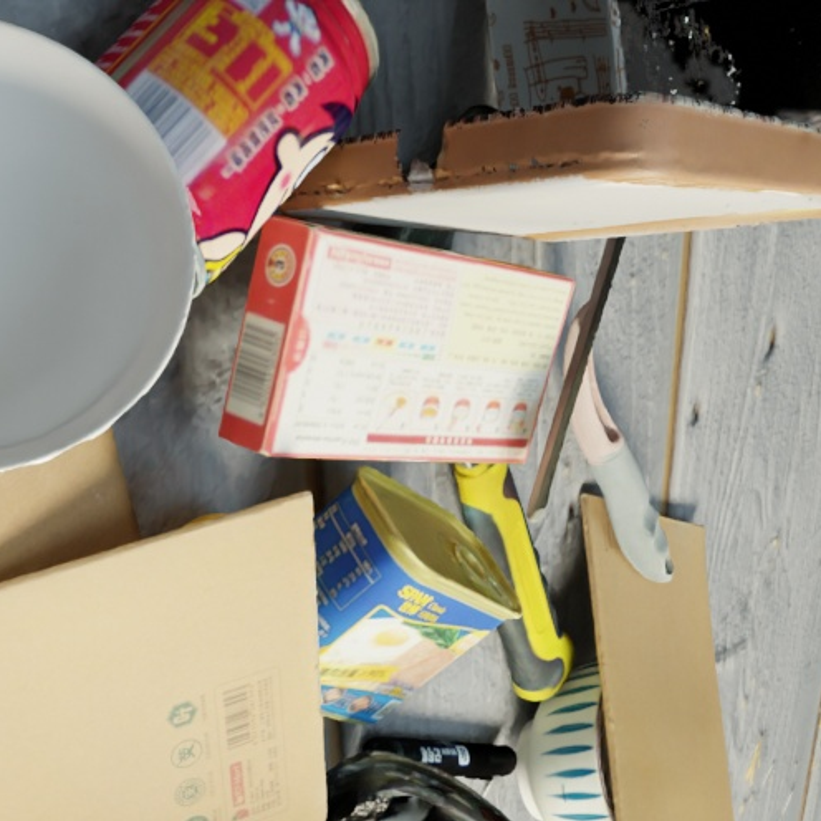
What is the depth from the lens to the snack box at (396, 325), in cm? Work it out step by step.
Opposite edges: (238, 330), (544, 393)
Real span parallel to the image plane ≈ 11.4 cm
Span in pixels = sqrt((544 - 238)^2 + (393 - 330)^2) = 312 px
Focal length ≈ 1520 px
Depth = focal length * real span / span in pixels = 1520 * 11.4 / 312 = 55.5 cm
